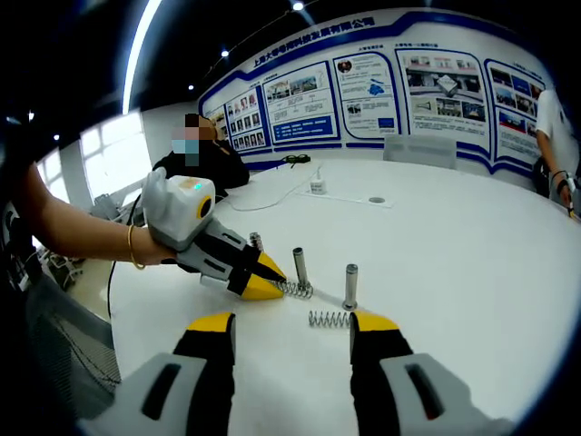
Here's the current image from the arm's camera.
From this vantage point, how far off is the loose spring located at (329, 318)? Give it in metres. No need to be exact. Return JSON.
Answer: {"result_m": 0.18}
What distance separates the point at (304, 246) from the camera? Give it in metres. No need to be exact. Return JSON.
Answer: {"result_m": 0.32}
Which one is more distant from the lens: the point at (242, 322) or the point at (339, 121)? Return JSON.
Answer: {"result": "point at (339, 121)"}
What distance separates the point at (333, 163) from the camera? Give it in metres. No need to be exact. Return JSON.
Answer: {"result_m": 0.95}
